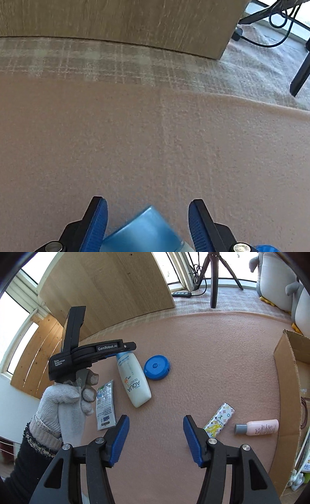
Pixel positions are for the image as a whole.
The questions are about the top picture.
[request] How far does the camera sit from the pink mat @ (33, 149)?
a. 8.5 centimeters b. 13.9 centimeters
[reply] b
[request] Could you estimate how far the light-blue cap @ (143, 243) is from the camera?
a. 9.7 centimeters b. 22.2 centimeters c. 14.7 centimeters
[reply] a
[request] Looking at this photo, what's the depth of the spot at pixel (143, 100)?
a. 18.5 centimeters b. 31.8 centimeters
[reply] a
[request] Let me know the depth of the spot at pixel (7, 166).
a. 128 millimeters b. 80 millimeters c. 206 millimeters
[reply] a
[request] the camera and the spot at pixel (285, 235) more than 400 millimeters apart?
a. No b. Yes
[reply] a
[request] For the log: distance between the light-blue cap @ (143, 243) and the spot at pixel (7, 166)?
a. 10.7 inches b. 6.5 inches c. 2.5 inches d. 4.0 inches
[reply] d
